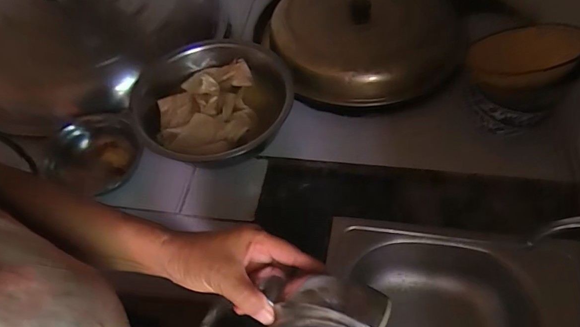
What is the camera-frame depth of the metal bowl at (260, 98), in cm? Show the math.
Edge pixels: (129, 100), (294, 100)
Real size parallel to the image plane ≈ 30.6 cm
Apparent size = 294 − 129 = 165 px
Focal length ≈ 370 px
Depth = focal length × real size ÷ apparent size = 370 × 30.6 ÷ 165 = 68.6 cm
